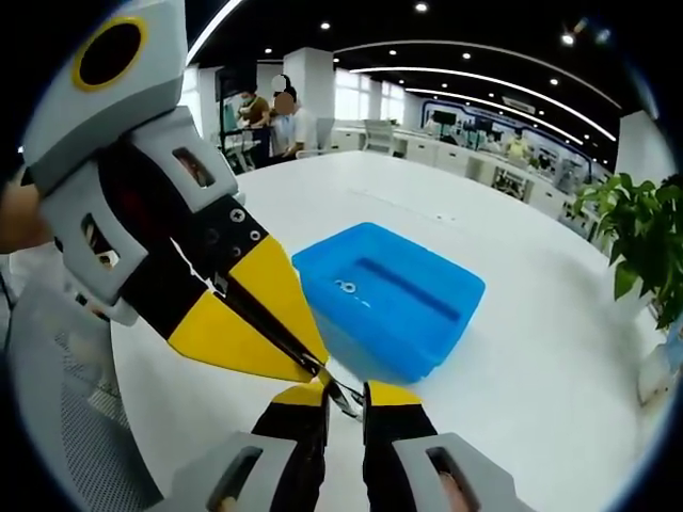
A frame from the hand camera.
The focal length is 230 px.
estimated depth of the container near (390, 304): 248 mm.
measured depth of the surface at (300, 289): 75 mm.
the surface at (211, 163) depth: 68 mm.
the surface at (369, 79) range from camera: 3930 mm.
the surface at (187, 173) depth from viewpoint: 61 mm.
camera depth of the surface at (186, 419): 127 mm.
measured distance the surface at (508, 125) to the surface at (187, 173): 6062 mm.
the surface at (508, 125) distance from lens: 3350 mm.
